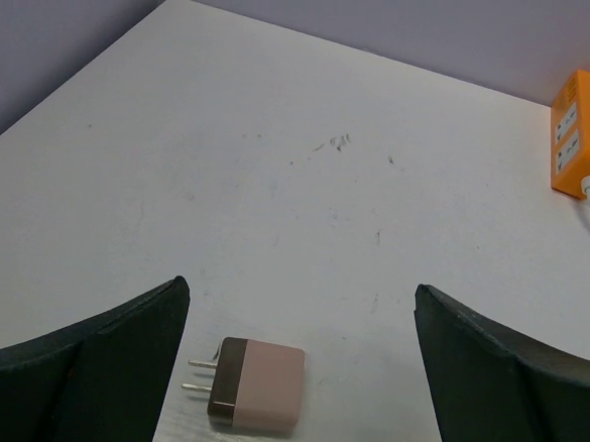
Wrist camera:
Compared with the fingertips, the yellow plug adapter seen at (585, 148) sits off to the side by twenty-three centimetres to the right.
